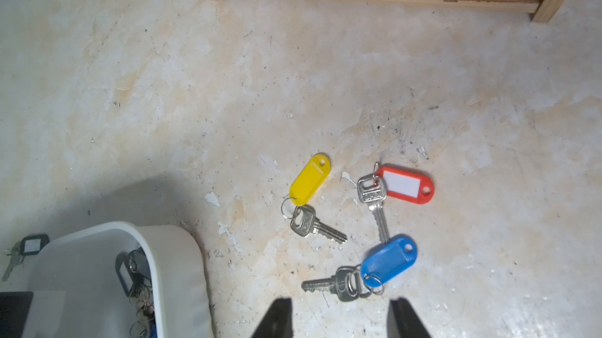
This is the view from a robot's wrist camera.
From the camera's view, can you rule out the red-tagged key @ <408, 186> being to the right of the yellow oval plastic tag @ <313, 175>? No
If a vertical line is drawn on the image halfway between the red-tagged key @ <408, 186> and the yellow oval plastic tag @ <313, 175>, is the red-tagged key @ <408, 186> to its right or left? Right
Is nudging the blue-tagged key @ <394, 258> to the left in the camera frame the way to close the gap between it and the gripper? Yes
